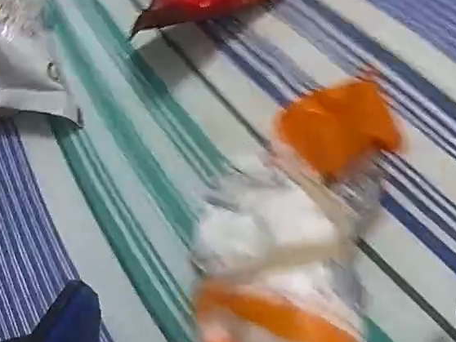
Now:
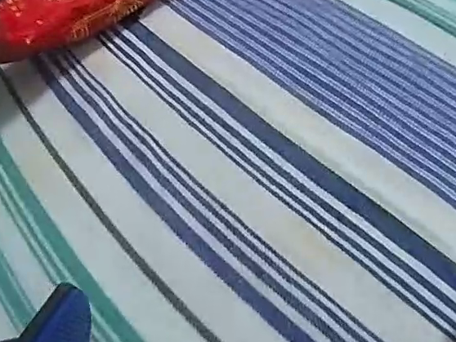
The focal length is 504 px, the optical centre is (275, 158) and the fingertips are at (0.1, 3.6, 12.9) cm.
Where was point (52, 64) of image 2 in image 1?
[219, 27]
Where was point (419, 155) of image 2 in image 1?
out of view
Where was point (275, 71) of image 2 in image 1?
[439, 41]
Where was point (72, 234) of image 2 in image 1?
[261, 190]
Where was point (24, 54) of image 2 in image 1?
[193, 17]
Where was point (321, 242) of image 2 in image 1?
out of view
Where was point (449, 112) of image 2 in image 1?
out of view
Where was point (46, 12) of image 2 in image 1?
out of view
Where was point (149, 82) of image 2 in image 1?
[322, 48]
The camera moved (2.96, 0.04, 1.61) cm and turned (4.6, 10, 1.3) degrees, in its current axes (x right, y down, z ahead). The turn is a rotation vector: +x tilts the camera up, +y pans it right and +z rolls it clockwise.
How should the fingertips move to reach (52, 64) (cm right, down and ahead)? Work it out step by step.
Match in image 1: (219, 27)
Lens distortion: too large to triangulate
Estimated depth ≈ 19.0 cm
Right of the camera ≈ -9.2 cm
Down from the camera ≈ -3.9 cm
From the fingertips = (right, down, depth) − fingertips = (-9.2, -3.9, 19.0) − (0.1, 3.6, 12.9) = (-9.3, -7.5, 6.1) cm
Between the fingers? no
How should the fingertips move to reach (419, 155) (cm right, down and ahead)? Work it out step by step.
Match in image 1: out of view, so can't triangulate
Estimated depth ≈ 15.4 cm
Right of the camera = (x − centre x) × depth ÷ focal length = (419 − 275) × 15.4 ÷ 504 = 4.4 cm
Down from the camera = (y − centre y) × depth ÷ focal length = (155 − 158) × 15.4 ÷ 504 = -0.1 cm
From the fingertips = (right, down, depth) − fingertips = (4.4, -0.1, 15.4) − (0.1, 3.6, 12.9) = (4.3, -3.7, 2.5) cm
Between the fingers? no
